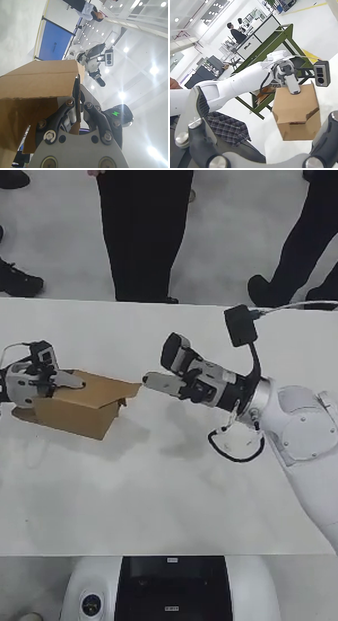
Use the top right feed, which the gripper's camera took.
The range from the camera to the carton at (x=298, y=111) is 22.3 centimetres.
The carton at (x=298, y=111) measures 8.1 centimetres across.
